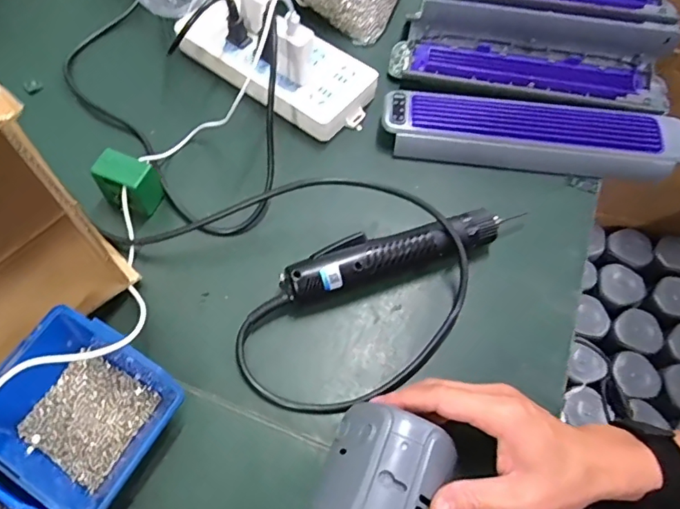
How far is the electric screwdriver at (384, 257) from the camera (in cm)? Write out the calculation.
Edge pixels: (282, 290), (518, 218)
Actual span across the view: about 22.0 cm
Apparent span = sqrt((518 - 282)^2 + (290 - 218)^2) = 247 px
Focal length: about 510 px
Distance from the camera = focal length * actual span / apparent span = 510 * 22.0 / 247 = 45.4 cm
